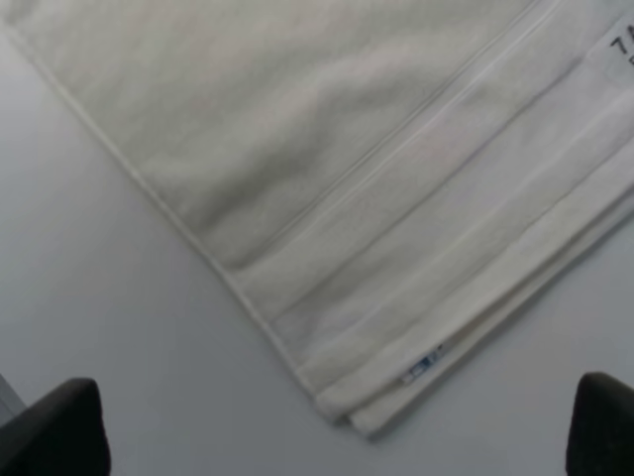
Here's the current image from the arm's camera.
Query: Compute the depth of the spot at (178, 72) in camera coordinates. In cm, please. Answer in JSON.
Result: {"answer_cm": 37.2}
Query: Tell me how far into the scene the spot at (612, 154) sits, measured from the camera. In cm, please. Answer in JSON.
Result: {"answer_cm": 31.2}
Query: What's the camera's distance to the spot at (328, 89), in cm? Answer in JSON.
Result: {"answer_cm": 34.8}
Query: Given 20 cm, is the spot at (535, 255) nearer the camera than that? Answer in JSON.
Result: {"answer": false}
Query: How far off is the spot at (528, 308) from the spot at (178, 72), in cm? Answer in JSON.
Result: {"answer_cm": 24.5}
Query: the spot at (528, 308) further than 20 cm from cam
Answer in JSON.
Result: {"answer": true}
